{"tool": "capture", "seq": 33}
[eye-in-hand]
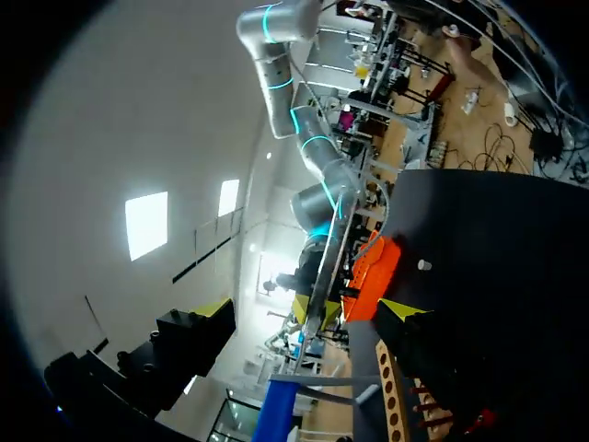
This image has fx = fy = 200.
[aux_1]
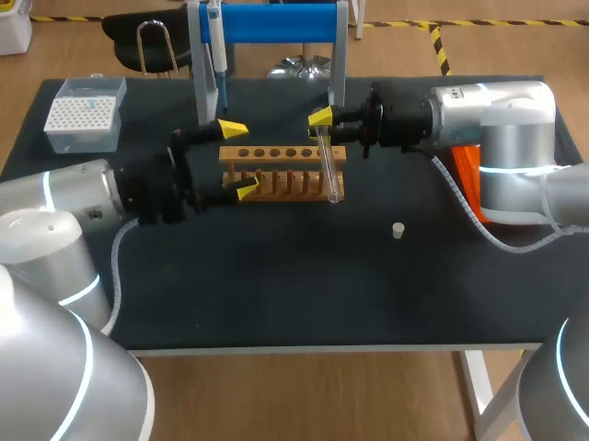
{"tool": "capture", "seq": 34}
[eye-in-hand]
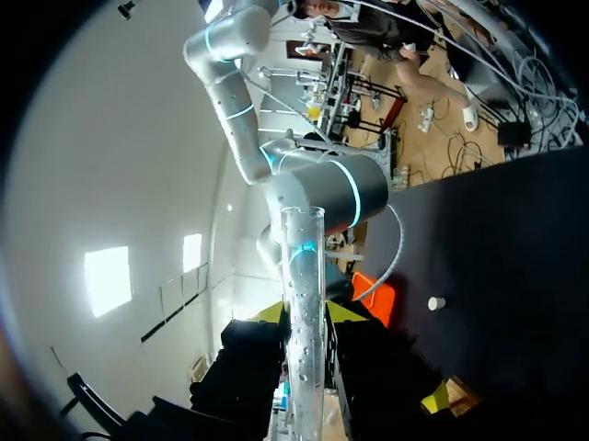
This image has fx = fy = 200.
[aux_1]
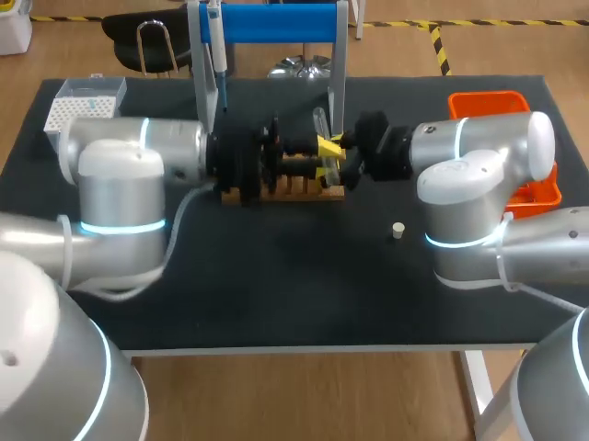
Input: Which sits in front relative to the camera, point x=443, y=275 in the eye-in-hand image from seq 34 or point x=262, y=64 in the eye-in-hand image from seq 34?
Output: point x=443, y=275 in the eye-in-hand image from seq 34
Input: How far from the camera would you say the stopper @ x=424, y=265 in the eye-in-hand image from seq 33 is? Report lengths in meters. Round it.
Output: 0.3
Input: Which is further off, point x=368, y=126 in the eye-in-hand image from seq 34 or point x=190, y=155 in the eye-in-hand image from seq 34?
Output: point x=368, y=126 in the eye-in-hand image from seq 34
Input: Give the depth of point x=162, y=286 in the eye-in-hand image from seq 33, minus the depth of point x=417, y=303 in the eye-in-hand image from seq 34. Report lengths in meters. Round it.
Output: 1.6
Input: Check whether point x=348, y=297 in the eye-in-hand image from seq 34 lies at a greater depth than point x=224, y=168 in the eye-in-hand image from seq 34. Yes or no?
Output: no
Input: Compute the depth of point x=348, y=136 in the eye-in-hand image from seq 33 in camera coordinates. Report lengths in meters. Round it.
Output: 4.4
